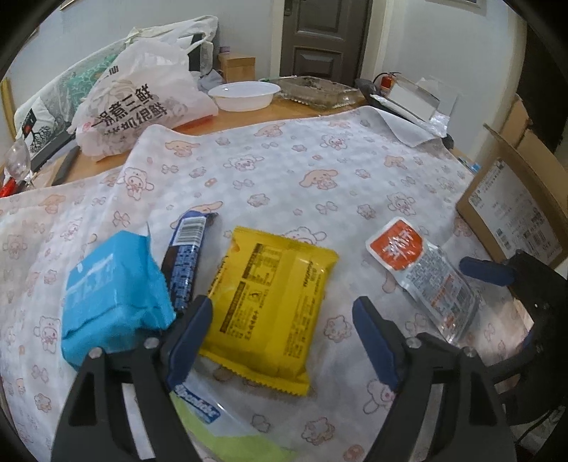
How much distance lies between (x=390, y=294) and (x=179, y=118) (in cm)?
34.7

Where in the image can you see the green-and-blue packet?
(213, 423)

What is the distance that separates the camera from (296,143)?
10.86 inches

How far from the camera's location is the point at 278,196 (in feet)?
0.680

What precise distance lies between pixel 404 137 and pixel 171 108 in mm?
387

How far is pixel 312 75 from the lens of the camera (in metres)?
1.594

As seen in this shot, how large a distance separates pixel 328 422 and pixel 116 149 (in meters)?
0.408

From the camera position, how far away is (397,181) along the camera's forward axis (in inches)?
9.51

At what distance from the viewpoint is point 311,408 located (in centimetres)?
10.1

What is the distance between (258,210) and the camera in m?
0.194

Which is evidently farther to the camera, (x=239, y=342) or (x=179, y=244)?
(x=179, y=244)

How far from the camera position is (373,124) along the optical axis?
347mm

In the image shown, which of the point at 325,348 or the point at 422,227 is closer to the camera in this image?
the point at 325,348

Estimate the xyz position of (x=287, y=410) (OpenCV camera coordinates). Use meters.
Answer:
(0.002, 0.100, 0.100)

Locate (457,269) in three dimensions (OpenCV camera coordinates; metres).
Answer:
(0.175, 0.029, 0.165)

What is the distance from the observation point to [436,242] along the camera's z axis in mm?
185

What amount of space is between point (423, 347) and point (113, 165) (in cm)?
39.0

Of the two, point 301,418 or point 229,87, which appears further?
point 229,87
